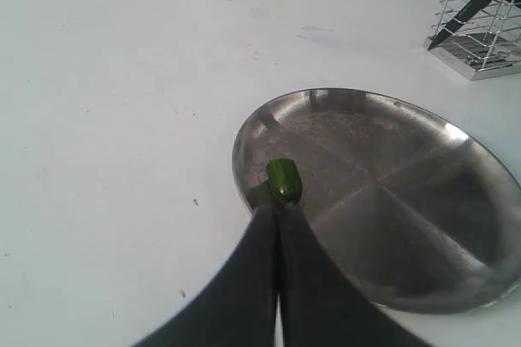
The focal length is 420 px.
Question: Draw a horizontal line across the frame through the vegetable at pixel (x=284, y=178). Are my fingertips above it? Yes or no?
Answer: no

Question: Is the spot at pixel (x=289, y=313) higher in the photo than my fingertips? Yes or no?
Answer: no

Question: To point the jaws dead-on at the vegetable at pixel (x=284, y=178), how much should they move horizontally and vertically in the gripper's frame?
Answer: 0.007 m right and 0.083 m down

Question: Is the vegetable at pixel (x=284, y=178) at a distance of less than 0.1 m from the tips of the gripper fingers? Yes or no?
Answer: no

